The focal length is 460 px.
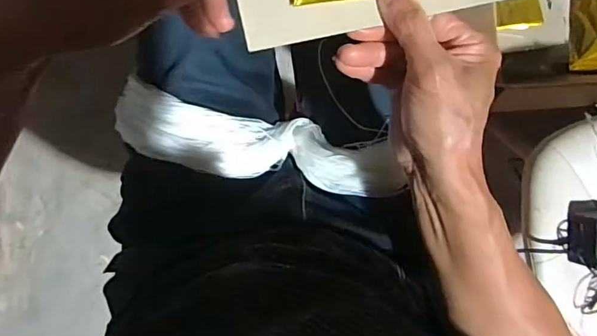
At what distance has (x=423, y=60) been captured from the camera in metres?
0.270

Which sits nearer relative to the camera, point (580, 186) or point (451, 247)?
point (451, 247)

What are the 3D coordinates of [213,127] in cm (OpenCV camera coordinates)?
(-7.6, -3.8, 42.4)

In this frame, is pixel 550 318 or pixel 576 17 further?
pixel 576 17

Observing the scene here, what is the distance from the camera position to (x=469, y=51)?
287 mm

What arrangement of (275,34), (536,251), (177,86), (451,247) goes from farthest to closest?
(536,251)
(177,86)
(451,247)
(275,34)

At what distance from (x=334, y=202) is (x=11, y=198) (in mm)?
996

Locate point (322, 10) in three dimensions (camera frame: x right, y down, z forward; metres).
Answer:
(0.015, -0.096, 0.274)

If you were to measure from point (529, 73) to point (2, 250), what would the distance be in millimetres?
1378

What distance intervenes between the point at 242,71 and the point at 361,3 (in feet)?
0.656

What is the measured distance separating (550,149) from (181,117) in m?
0.547

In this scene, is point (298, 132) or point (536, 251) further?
point (536, 251)

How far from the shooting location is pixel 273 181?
447 mm

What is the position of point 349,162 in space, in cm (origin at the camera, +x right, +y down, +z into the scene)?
(4.9, -0.6, 43.7)

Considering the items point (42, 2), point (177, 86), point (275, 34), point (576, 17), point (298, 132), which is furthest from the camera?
point (576, 17)

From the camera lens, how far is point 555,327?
360 mm

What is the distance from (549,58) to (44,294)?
1.344m

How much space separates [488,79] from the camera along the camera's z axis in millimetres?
289

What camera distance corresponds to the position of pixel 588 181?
0.682 metres

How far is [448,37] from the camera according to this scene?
0.291 m

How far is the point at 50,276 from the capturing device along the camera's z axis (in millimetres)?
1155

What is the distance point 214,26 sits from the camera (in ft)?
0.888

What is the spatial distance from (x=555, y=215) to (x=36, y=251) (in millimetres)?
1122
